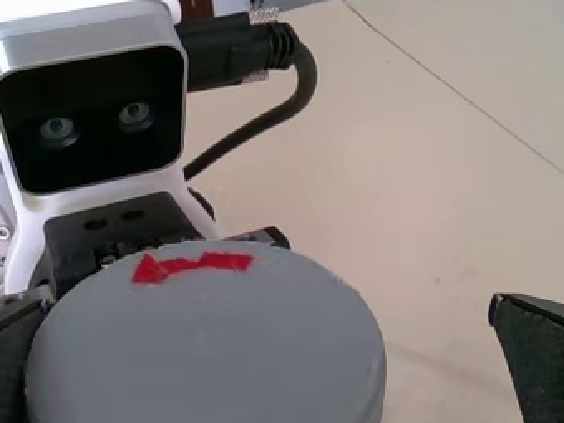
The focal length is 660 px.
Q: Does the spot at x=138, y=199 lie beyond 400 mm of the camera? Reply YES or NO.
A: NO
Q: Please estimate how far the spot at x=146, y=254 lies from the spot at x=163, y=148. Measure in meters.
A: 0.065 m
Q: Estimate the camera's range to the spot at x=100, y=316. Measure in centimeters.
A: 8.9 cm
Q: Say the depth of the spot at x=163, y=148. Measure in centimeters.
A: 16.2 cm
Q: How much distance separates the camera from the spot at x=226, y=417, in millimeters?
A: 75 mm
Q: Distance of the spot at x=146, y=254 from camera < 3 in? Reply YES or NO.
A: NO
